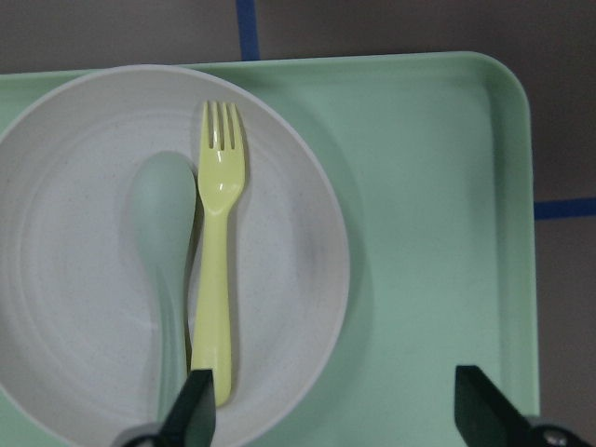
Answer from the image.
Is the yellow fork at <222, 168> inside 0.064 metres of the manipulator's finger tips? No
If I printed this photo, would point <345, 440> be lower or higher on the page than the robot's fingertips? Lower
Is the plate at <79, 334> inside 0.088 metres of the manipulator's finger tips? No
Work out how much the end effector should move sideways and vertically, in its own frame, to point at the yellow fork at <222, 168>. Left: 0.054 metres; up: 0.081 metres
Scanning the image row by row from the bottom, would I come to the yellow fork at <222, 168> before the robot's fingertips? No
